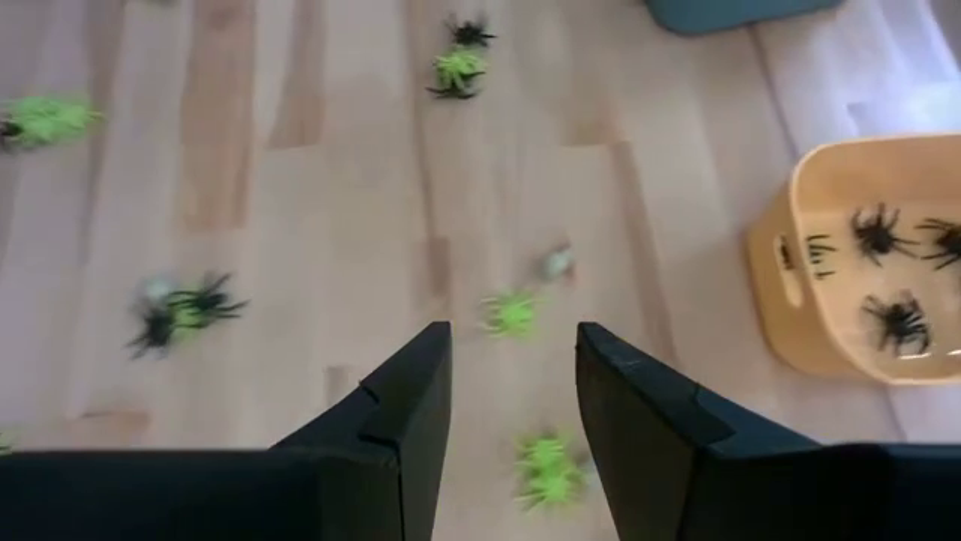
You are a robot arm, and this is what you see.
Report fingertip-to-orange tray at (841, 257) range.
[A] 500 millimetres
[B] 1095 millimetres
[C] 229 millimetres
C
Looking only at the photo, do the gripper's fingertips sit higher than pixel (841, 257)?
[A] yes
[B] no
B
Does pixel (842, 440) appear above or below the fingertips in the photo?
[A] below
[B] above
A
